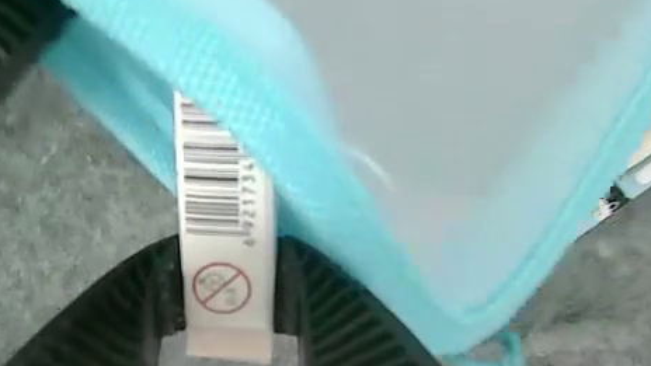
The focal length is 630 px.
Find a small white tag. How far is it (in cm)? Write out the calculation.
Location: (213, 187)
Opposite edges: (178, 229), (275, 225)
Apparent span = √((275 - 178)² + (229 - 225)²) = 97 px
True span ≈ 1.8 cm
Depth = focal length × true span / apparent span = 630 × 1.8 / 97 = 11.7 cm
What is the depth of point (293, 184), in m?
0.114
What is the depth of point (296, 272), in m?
0.119
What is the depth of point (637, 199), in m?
0.245
